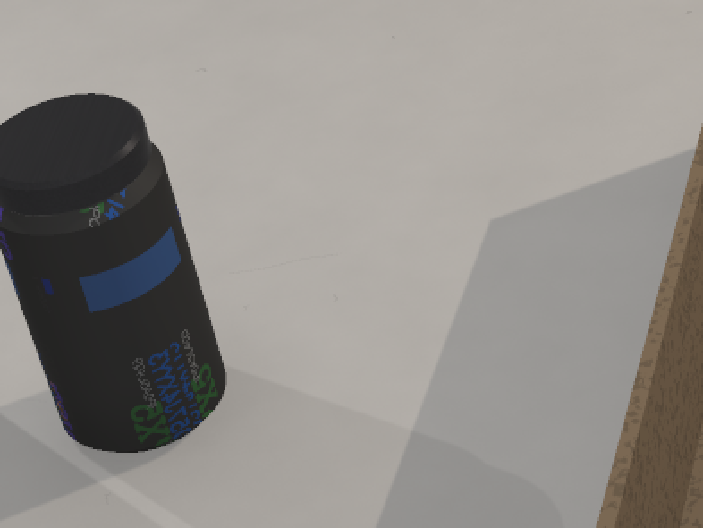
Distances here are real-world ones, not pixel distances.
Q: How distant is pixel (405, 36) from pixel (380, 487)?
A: Roughly 0.328m
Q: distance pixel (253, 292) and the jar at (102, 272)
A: Roughly 0.137m
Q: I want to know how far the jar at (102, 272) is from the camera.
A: Roughly 0.818m
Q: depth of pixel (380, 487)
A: Roughly 0.829m
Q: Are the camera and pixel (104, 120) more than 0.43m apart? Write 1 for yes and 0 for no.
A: 1
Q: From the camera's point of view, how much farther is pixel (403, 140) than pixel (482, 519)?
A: Roughly 0.214m
